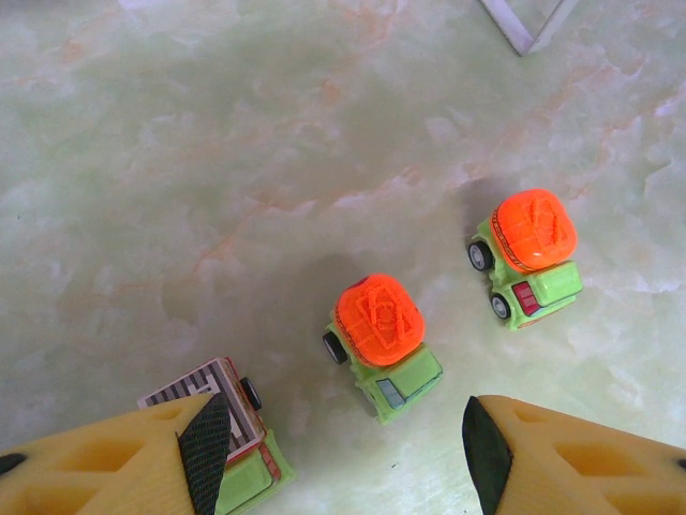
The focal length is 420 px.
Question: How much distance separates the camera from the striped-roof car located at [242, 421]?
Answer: 4.9 inches or so.

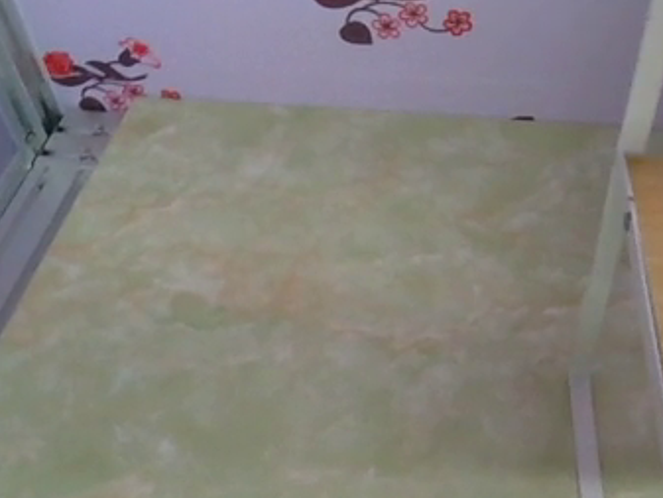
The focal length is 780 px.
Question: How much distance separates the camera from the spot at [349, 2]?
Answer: 22.1 inches or so.

